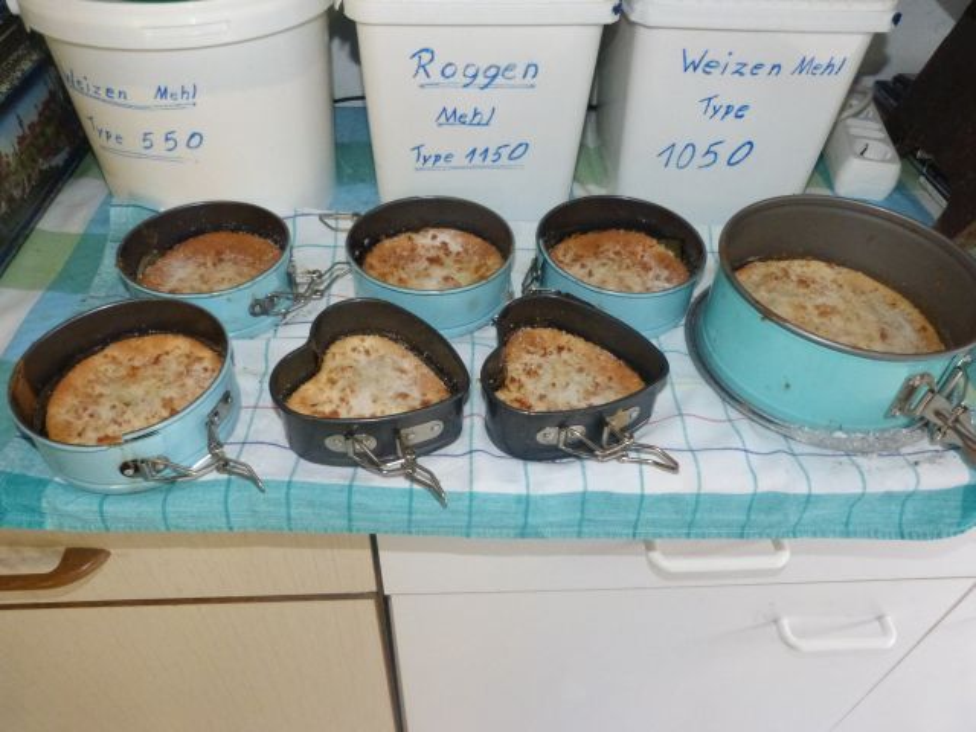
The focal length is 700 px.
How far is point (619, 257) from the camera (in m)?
0.543
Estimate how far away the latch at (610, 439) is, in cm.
42.4
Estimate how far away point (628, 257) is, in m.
0.543
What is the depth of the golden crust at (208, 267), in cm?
54.1
